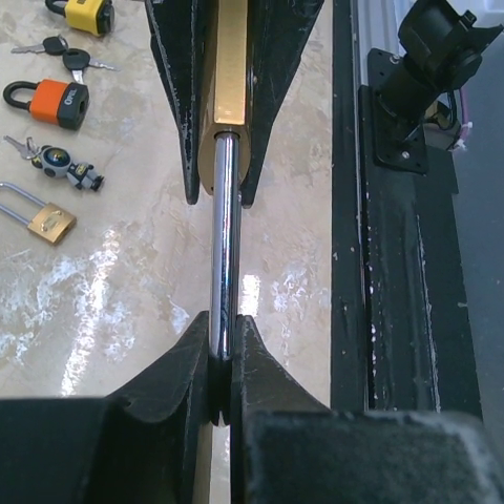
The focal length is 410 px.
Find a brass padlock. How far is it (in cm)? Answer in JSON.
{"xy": [50, 225], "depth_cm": 33.7}
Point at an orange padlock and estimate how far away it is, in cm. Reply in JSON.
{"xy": [58, 102], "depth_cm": 37.4}
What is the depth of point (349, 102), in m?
0.520
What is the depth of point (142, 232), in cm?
36.8
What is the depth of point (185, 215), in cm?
38.7
